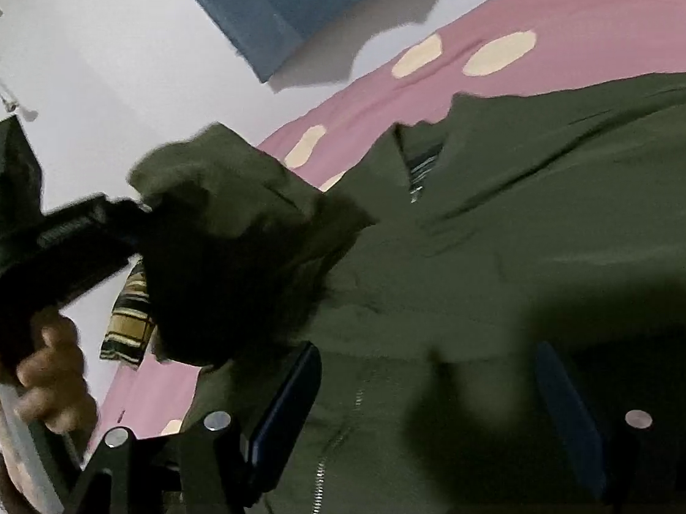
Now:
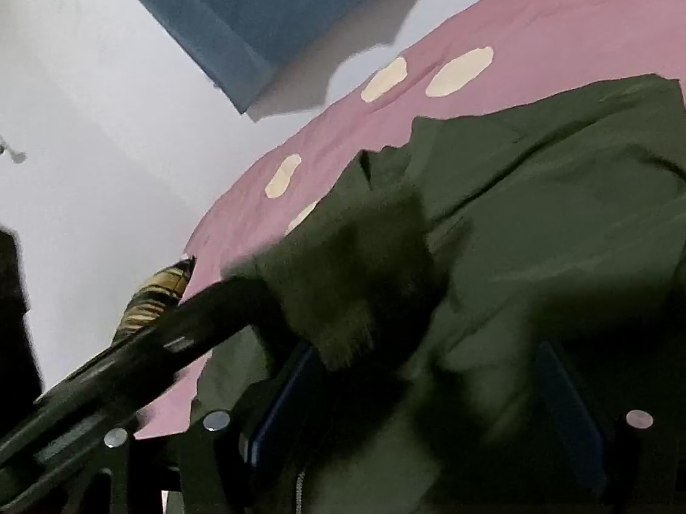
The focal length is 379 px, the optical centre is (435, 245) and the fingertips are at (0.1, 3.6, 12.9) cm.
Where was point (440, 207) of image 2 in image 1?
[487, 182]
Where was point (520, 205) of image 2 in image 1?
[579, 187]
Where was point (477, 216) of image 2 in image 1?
[530, 194]
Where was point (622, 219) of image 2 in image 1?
out of view
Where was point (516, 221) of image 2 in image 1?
[575, 203]
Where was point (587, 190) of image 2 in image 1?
[651, 176]
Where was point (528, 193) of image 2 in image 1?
[590, 173]
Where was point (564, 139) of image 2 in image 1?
[625, 125]
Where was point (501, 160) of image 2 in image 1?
[553, 141]
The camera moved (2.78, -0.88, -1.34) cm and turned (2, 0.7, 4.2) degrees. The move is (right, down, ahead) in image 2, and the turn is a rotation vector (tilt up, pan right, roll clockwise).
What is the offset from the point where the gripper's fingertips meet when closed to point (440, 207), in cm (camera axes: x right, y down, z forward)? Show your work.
Match in image 1: (487, 182)
Lens distortion: small
Without the rotation = (487, 182) rotated by (-2, -0.7, -4.2) degrees = (478, 192)
Parallax in x = 478 − 440 = 38 px
Pixels from centre = 478 − 435 = 43 px
Depth = (focal length × move right − pixels from centre × move ahead) ÷ parallax = (379 × 2.78 − 43 × (-1.34)) ÷ 38 = (1053.62 − (-57.62)) ÷ 38 = 1111.24 ÷ 38 = 29.2 cm
Right of the camera = (x − centre x) × depth ÷ focal length = (440 − 435) × 29.2 ÷ 379 = 0.4 cm
Down from the camera = (y − centre y) × depth ÷ focal length = (207 − 245) × 29.2 ÷ 379 = -2.9 cm
From the fingertips = (right, down, depth) − fingertips = (0.4, -2.9, 29.2) − (0.1, 3.6, 12.9) = (0.3, -6.5, 16.3) cm
Would the fingertips close on that exact spot? no
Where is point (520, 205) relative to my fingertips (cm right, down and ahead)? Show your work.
Match in image 1: (579, 187)
Lens distortion: too large to triangulate
Estimated depth ≈ 22.3 cm
Right of the camera ≈ 5.2 cm
Down from the camera ≈ -2.4 cm
From the fingertips = (right, down, depth) − fingertips = (5.2, -2.4, 22.3) − (0.1, 3.6, 12.9) = (5.1, -6.0, 9.4) cm
Would the fingertips close on that exact spot? no
